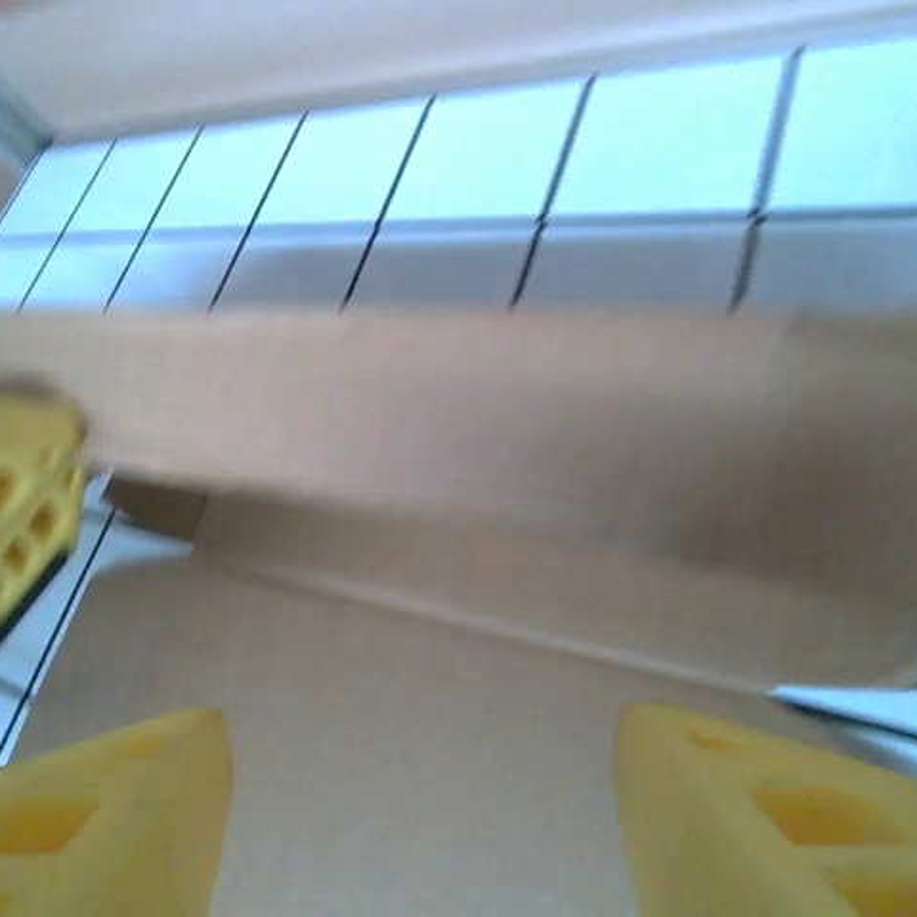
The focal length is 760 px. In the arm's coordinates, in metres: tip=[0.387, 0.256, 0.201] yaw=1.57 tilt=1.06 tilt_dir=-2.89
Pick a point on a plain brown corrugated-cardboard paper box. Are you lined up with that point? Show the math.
Plain brown corrugated-cardboard paper box: at (512, 553)
Spot straight below the gripper: (665, 848)
Offset right in the image ≈ -0.040 m
Offset up in the image ≈ 0.109 m
Image right, in the arm's axes = (cos(yaw), sin(yaw)) = (cos(1.57), sin(1.57)) = (0.001, 1.000)
Image up, in the arm's axes = (-sin(yaw), cos(yaw)) = (-1.000, 0.001)
Move = offset right * image right + offset up * image up = -0.040 * (0.001, 1.000) + 0.109 * (-1.000, 0.001) = (-0.109, -0.040) m
New position = tip + move = (0.387, 0.256) + (-0.109, -0.040) = (0.278, 0.216) m
Length of the move = sqrt((-0.109)^2 + (-0.040)^2) = 0.116 m
Lined up (within 0.02 m)? 0.116 >= 0.02, so no
